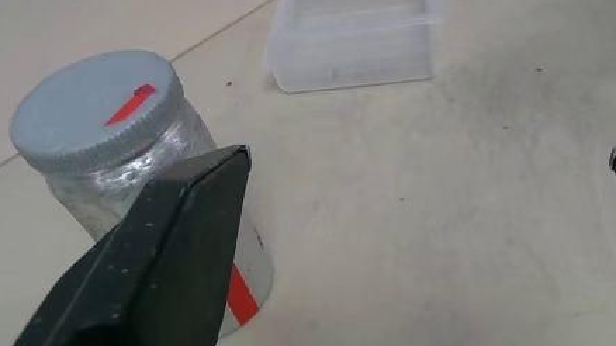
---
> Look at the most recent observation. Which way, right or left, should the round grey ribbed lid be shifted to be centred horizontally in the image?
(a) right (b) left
a
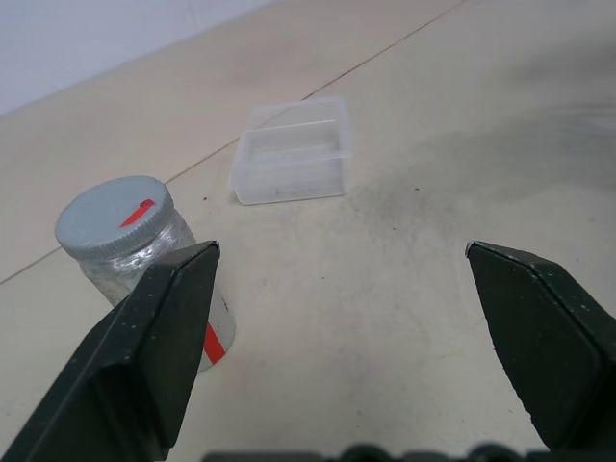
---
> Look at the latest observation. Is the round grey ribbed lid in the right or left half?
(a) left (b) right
a
